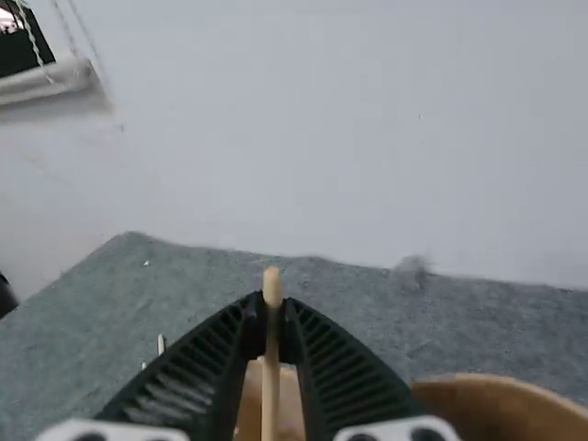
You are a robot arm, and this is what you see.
Q1. Estimate the distance from the camera to the surface at x=134, y=282. Report lengths in inches.
A1. 21.7 inches

Q2. Between the surface at x=289, y=98 and the surface at x=150, y=278, what's closest to the camera?
A2. the surface at x=289, y=98

Q3. Distance of the surface at x=186, y=156 relative to the surface at x=150, y=278, in inches?
A3. 6.8 inches

Q4. does the surface at x=241, y=271 exceed 50 inches in distance from the camera
A4. no

